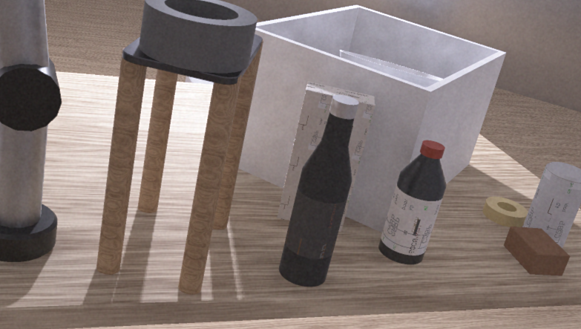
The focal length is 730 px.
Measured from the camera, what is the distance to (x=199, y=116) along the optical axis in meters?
1.32

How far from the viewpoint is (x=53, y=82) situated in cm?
73.9

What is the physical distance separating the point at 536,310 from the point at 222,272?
1.58m

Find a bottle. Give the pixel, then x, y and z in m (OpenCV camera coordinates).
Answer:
(320, 200), at (0.035, 0.041, 0.839)

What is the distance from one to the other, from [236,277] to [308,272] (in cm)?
8.6

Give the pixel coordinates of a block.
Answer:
(536, 251)

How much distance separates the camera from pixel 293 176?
1003 mm

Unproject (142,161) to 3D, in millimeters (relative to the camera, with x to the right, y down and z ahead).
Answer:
(-223, -4, 1105)

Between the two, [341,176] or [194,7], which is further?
[341,176]

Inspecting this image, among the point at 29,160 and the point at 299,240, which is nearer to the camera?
the point at 29,160

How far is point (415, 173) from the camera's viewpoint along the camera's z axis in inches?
37.32

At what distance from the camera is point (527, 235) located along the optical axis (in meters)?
1.07

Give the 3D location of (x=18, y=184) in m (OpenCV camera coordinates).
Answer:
(-0.291, 0.021, 0.787)

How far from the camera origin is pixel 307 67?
1047 mm

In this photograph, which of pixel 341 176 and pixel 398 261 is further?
pixel 398 261

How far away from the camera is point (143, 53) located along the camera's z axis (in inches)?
28.70

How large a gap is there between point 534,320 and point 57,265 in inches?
65.72

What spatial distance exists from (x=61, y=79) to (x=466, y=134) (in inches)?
28.93

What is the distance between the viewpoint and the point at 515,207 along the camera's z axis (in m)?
1.19
